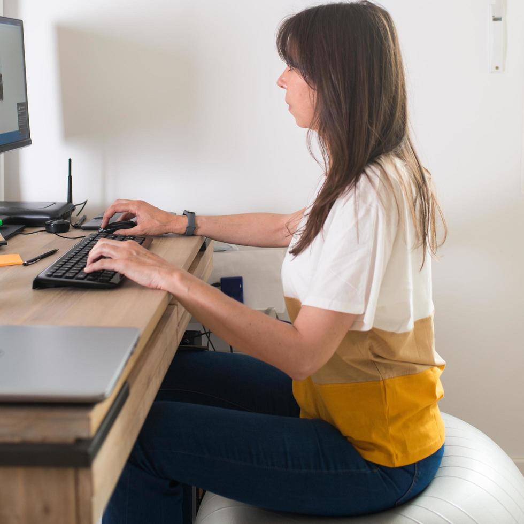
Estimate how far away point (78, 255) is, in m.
1.06
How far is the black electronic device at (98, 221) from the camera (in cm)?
160.7
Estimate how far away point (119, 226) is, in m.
1.45
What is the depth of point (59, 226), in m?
1.55
